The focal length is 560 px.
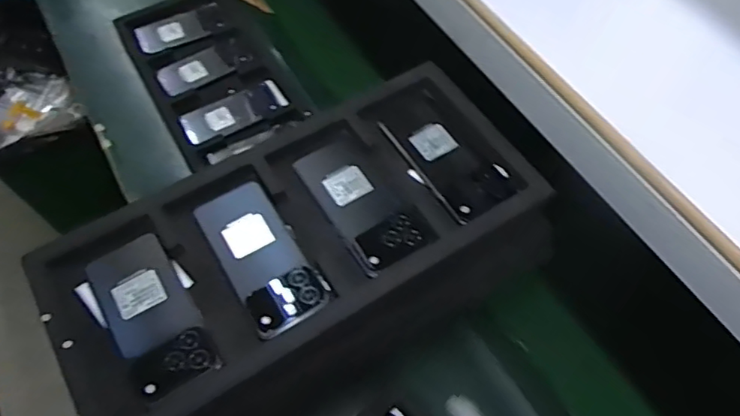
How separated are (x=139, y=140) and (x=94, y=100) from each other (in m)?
0.161

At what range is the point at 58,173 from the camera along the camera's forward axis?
1.166 m

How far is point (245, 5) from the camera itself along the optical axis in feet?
3.776

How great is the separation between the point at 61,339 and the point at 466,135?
1.471 feet

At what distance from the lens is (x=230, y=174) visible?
0.589 metres

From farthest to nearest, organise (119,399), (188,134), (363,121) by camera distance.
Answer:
(188,134)
(363,121)
(119,399)

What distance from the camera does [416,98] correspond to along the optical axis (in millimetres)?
645

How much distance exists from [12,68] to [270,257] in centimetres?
104.5

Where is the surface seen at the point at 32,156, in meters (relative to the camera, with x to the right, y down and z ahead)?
(-0.657, -0.100, 1.094)

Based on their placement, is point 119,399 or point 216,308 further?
point 216,308

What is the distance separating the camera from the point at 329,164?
2.001ft

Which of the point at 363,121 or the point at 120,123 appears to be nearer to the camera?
the point at 363,121

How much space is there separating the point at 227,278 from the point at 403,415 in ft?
1.016

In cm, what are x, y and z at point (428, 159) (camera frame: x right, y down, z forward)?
(6.5, -5.4, 62.2)

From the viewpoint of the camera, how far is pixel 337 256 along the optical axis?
1.820 feet

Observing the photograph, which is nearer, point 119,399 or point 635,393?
point 119,399

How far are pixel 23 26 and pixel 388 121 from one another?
103.9 centimetres

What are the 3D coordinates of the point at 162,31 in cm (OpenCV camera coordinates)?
(-38.7, -32.8, 104.7)

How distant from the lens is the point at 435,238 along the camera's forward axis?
549 millimetres

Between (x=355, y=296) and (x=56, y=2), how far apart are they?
46.89 inches

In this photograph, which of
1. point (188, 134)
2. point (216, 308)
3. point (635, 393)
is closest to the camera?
point (216, 308)

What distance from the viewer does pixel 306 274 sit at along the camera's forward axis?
0.537 metres

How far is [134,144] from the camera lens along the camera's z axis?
37.34 inches
